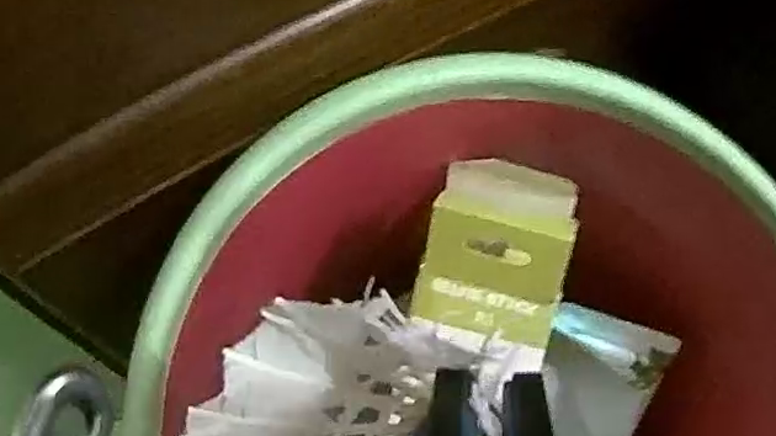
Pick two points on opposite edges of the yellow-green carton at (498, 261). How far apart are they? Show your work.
True size ~ 5.0 cm
Endpoints: (426, 243), (563, 278)
Apparent size = sqrt((563 - 426)**2 + (278 - 243)**2) = 141 px
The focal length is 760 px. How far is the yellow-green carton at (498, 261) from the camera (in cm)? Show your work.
Distance from the camera = focal length * true size / apparent size = 760 * 5.0 / 141 = 27.0 cm
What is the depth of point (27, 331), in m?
0.42
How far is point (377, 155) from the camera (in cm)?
25.6
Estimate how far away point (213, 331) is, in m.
0.24
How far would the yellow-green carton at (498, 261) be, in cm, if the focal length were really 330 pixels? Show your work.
Distance from the camera = focal length * true size / apparent size = 330 * 5.0 / 141 = 11.7 cm
